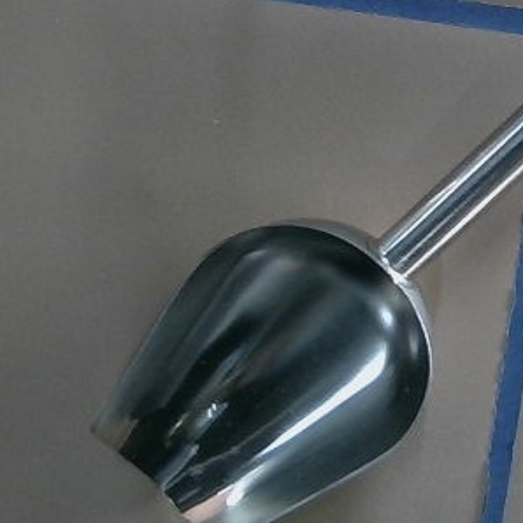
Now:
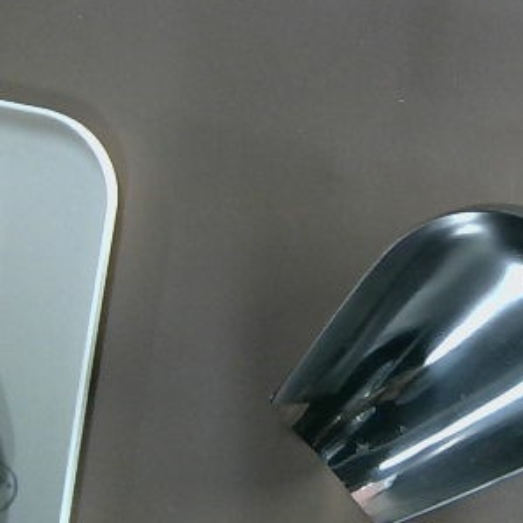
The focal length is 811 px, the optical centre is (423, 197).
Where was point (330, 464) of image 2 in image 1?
[162, 485]
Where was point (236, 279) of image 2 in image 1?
[60, 308]
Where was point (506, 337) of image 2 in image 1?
[319, 350]
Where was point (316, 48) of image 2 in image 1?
[129, 73]
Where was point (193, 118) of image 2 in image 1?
[9, 148]
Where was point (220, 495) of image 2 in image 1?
out of view
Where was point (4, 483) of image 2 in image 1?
out of view
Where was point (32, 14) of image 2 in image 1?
out of view
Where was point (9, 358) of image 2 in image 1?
out of view
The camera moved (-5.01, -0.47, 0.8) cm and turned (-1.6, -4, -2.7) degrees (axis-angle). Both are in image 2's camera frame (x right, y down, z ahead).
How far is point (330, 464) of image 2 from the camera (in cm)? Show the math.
Match in image 1: (162, 485)
Lens distortion: small
With the camera's turn undone = (162, 485) rotated by (1.6, 4, 2.7) degrees = (213, 443)
Parallax in x = 213 − 330 = -117 px
Pixels from centre = 213 − 423 = -210 px
Depth = (focal length × move right − pixels from centre × move ahead) ÷ parallax = (811 × (-5.01) − (-210) × 0.8) ÷ (-117) = (-4063.11 − (-168)) ÷ (-117) = -3895.11 ÷ (-117) = 33.3 cm
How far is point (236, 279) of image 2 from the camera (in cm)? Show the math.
Match in image 1: (60, 308)
Lens distortion: small
With the camera's turn undone = (60, 308) rotated by (1.6, 4, 2.7) degrees = (123, 267)
Parallax in x = 123 − 236 = -113 px
Pixels from centre = 123 − 423 = -300 px
Depth = (focal length × move right − pixels from centre × move ahead) ÷ parallax = (811 × (-5.01) − (-300) × 0.8) ÷ (-113) = (-4063.11 − (-240)) ÷ (-113) = -3823.11 ÷ (-113) = 33.8 cm
